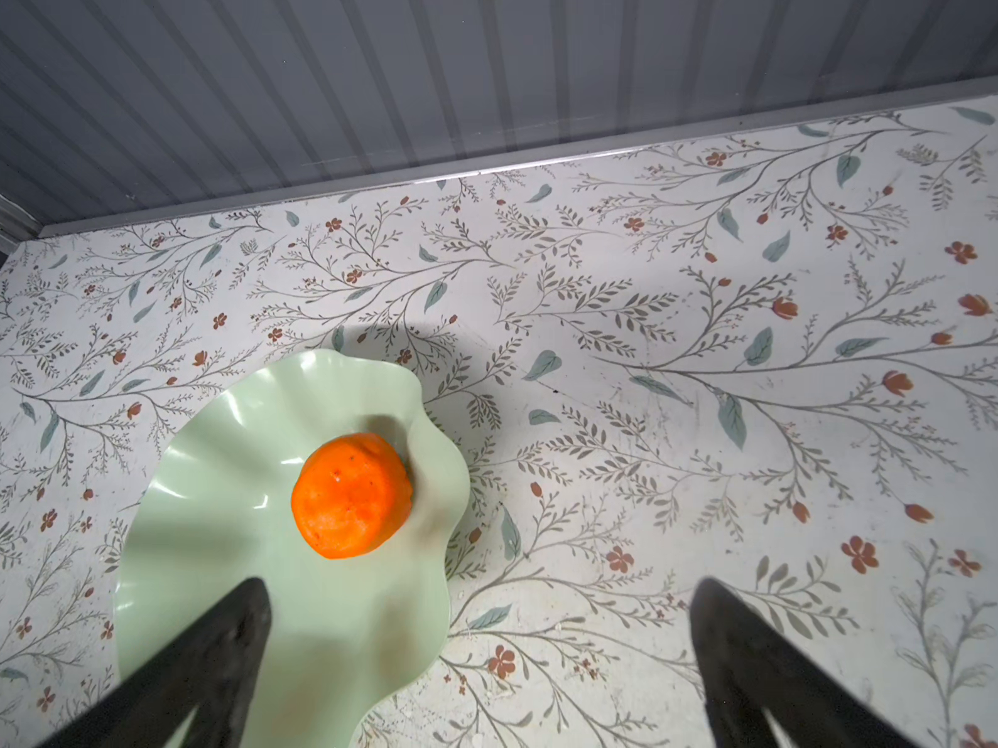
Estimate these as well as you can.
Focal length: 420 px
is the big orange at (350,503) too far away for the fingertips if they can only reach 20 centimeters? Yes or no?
no
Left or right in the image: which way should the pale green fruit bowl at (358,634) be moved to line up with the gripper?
right
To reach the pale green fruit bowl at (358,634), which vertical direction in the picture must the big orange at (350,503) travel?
down
